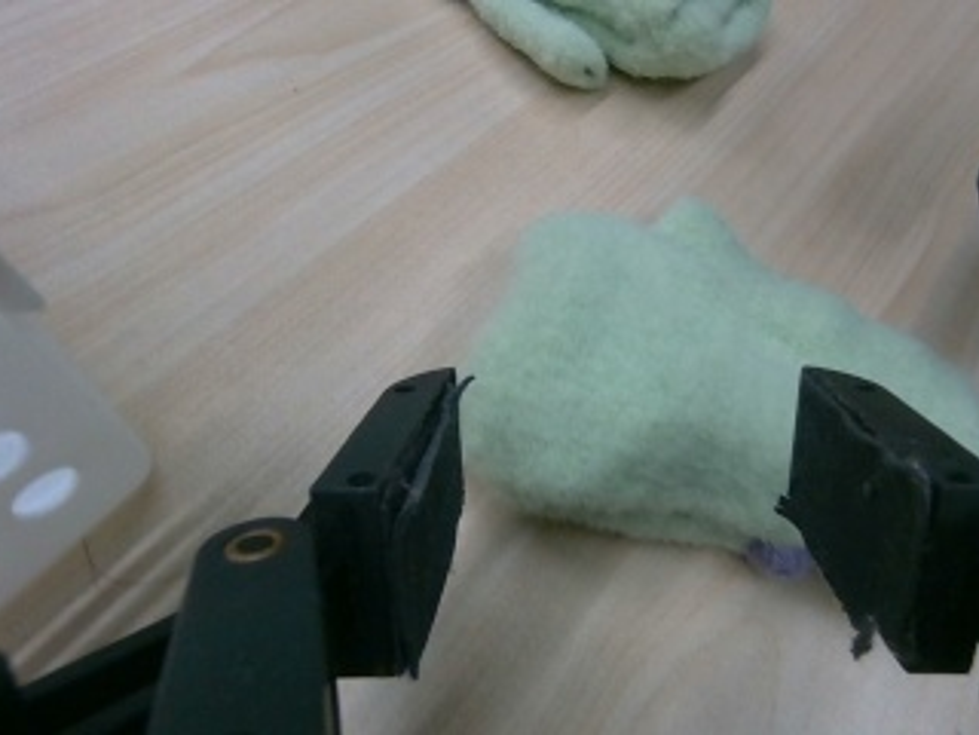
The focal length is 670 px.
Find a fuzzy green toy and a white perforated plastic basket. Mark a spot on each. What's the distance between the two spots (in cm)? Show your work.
Fuzzy green toy: pixel (665, 38), depth ≈ 18.3 cm
White perforated plastic basket: pixel (41, 460), depth ≈ 9.6 cm
Offset across the image ≈ 14.6 cm
Depth offset = 18.3 - 9.6 = 8.7 cm
Straight-line distance = sqrt(offset across the image^2 + depth offset^2) = sqrt(14.6^2 + 8.7^2) = 17.0 cm
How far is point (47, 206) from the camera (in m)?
0.150
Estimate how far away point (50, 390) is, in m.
0.090
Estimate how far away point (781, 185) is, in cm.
19.4
